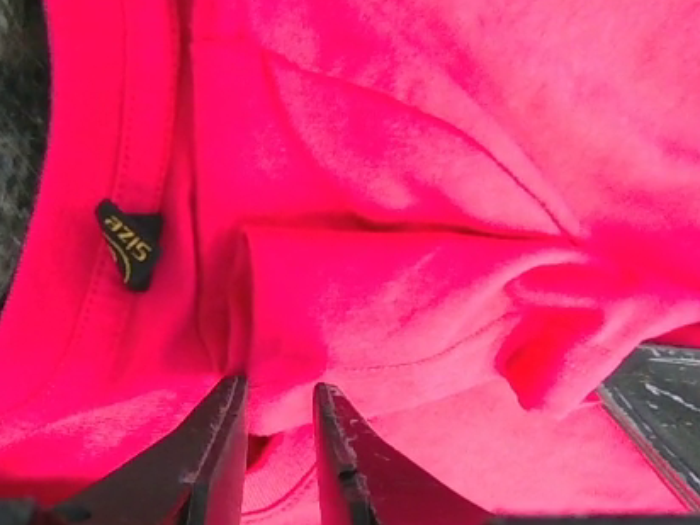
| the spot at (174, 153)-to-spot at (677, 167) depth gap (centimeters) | 5.6 |
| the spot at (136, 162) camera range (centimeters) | 13.0 |
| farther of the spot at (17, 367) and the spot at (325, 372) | spot at (325, 372) |
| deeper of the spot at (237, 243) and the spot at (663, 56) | spot at (663, 56) |
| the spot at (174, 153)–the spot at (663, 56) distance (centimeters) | 12.5 |
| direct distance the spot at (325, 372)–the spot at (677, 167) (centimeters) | 11.2 |
